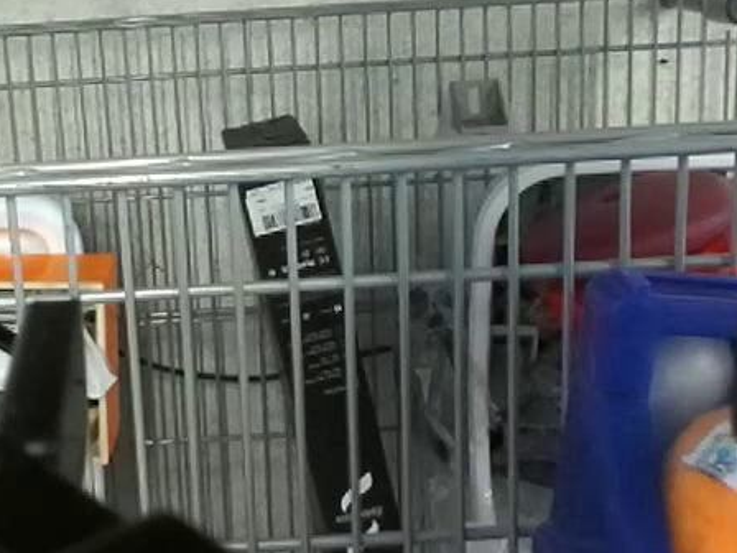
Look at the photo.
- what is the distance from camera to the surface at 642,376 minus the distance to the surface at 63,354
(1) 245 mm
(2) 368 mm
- 1
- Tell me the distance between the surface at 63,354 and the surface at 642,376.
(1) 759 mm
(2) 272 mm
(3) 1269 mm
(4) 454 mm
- 2
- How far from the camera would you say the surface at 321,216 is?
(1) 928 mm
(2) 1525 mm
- 1
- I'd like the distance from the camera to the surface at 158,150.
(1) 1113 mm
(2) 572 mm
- 1
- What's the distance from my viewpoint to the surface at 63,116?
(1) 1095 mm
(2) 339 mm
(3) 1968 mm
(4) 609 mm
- 1
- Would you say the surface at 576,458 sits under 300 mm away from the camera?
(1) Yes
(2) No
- 2
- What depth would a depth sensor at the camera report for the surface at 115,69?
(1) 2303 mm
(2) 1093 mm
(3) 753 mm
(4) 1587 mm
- 2
